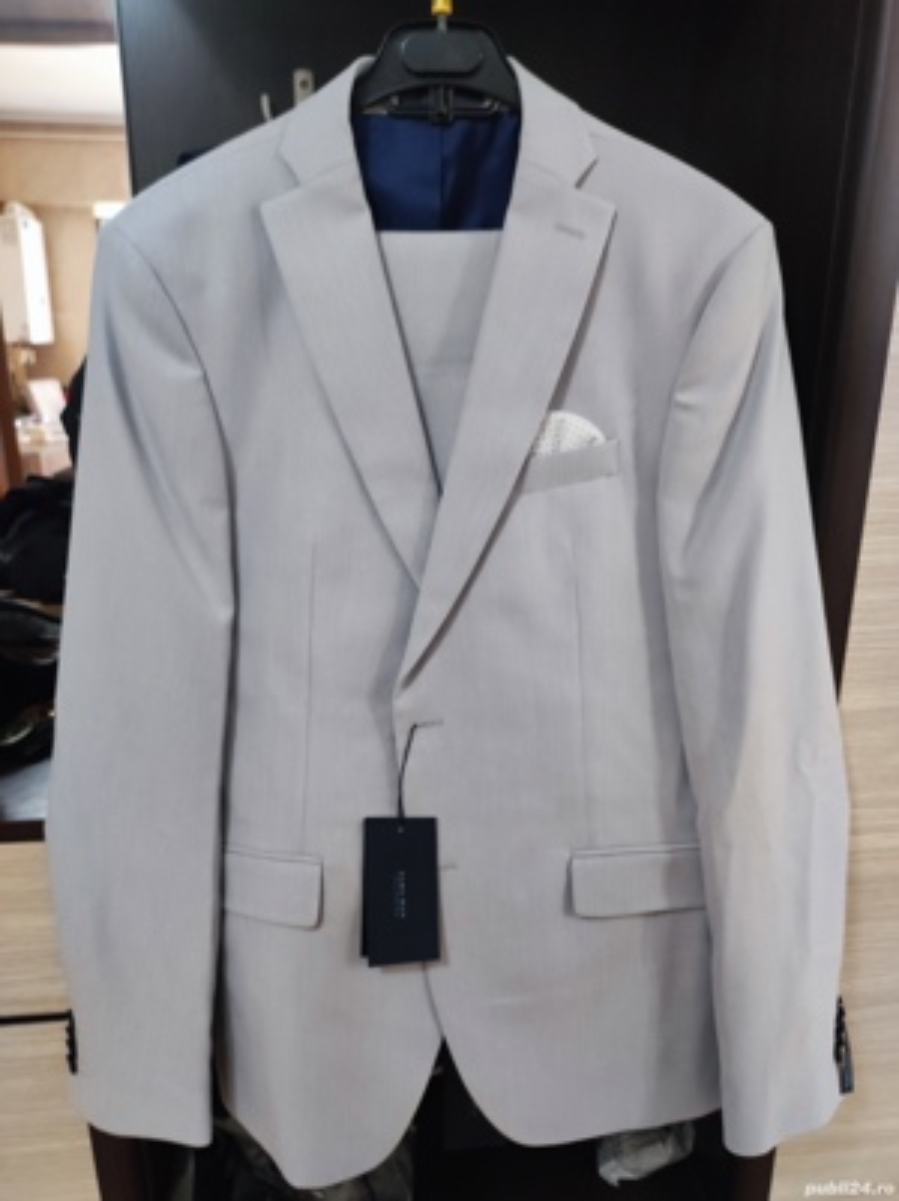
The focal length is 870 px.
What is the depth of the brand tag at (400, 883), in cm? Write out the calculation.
Edge pixels: (401, 816), (400, 965)
True size ≈ 10.4 cm
Apparent size = √((401 − 400)² + (965 − 816)²) = 149 px
Distance = focal length × true size ÷ apparent size = 870 × 10.4 ÷ 149 = 60.7 cm
